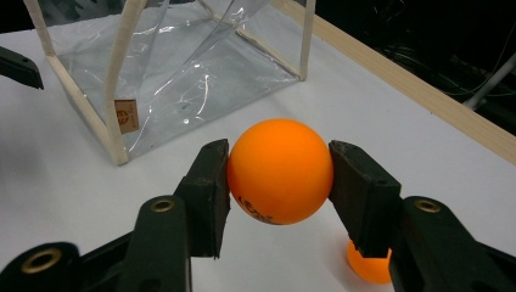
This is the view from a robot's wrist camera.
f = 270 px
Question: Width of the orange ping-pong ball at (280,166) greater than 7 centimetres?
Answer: no

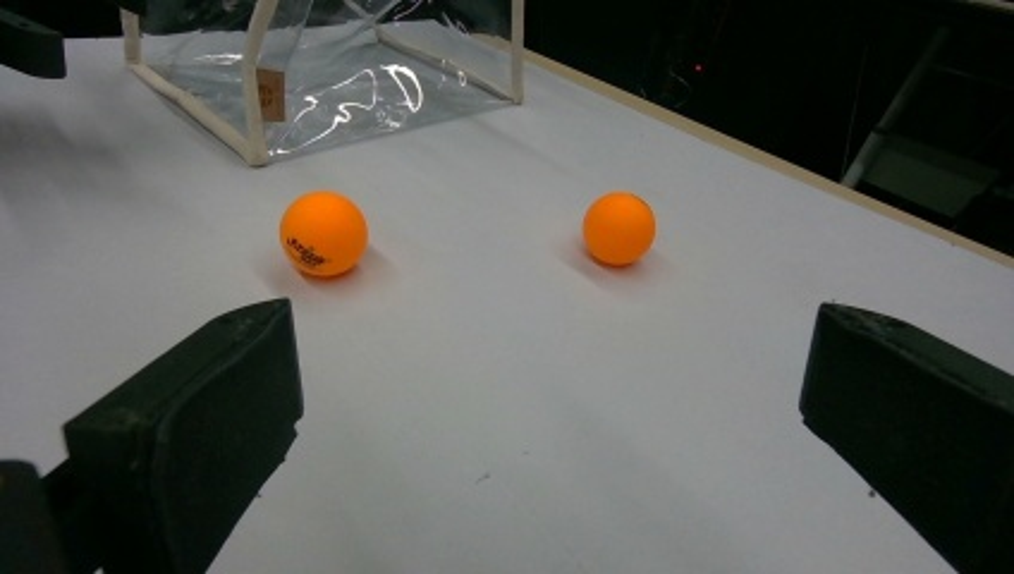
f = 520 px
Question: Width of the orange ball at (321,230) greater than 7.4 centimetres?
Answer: no

